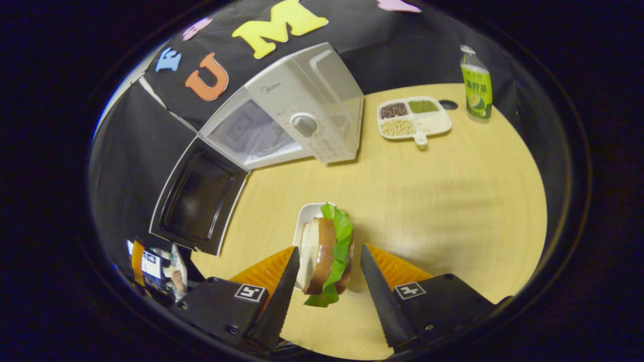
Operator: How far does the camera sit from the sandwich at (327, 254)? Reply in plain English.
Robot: From the viewpoint of this photo, the sandwich at (327, 254) is 0.117 metres away.
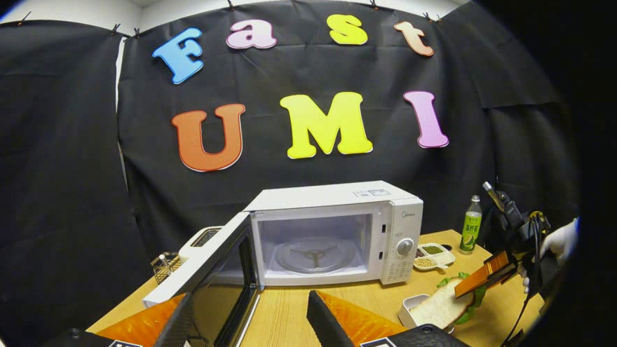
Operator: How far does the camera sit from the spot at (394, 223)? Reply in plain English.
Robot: From the viewpoint of this photo, the spot at (394, 223) is 0.430 metres away.
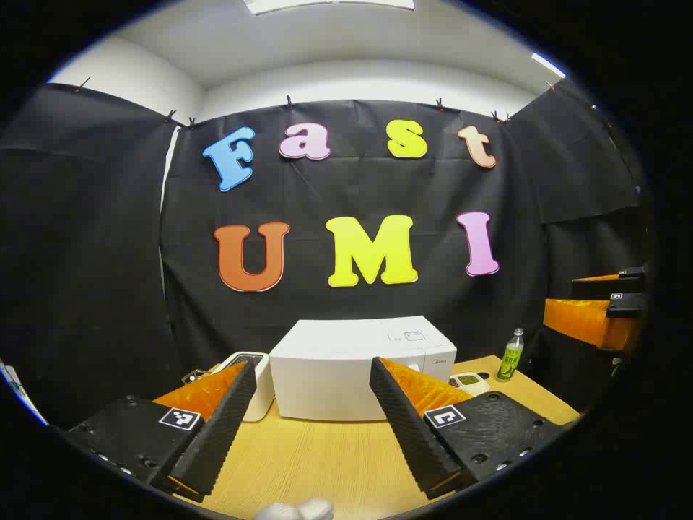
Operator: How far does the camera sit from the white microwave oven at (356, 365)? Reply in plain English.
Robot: From the viewpoint of this photo, the white microwave oven at (356, 365) is 0.396 metres away.
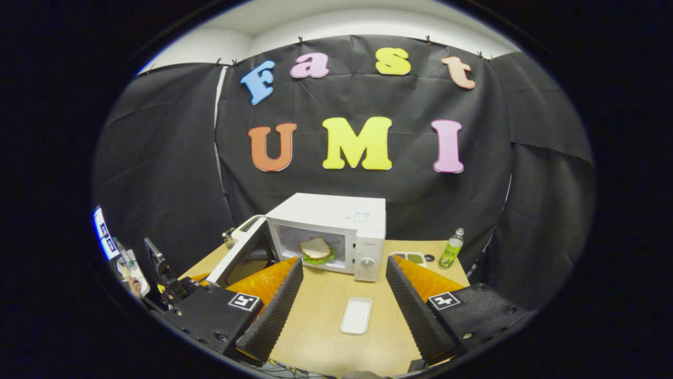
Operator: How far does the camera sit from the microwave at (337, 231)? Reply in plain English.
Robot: From the viewpoint of this photo, the microwave at (337, 231) is 0.495 metres away.
